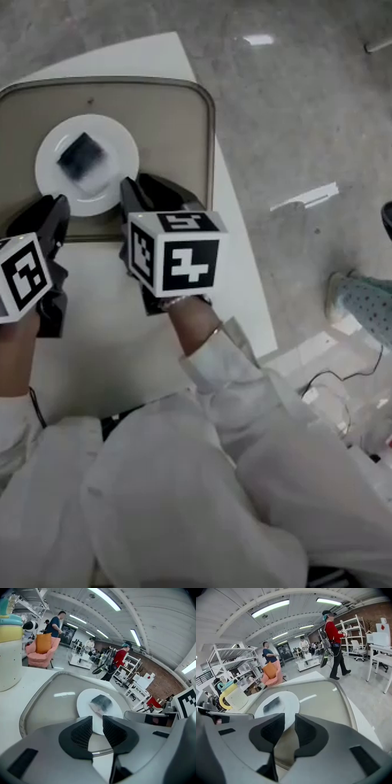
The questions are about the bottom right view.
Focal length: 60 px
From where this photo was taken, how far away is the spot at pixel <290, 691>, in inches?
Approximately 8.9 in
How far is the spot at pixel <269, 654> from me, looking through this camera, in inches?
Approximately 68.1 in
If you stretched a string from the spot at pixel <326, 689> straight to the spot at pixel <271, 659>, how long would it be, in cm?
Approximately 213.5 cm
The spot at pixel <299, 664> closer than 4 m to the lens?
Yes
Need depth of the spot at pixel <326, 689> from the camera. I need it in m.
Approximately 0.161 m
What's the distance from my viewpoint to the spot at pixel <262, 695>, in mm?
Approximately 280 mm
